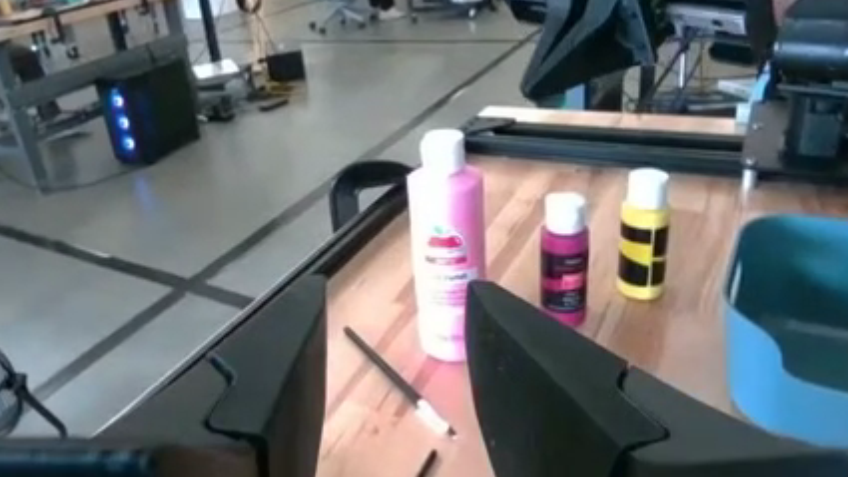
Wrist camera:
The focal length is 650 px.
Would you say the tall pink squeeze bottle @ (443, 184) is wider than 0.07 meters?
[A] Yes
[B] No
B
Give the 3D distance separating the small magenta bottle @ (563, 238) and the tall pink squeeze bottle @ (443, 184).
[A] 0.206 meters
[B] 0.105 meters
B
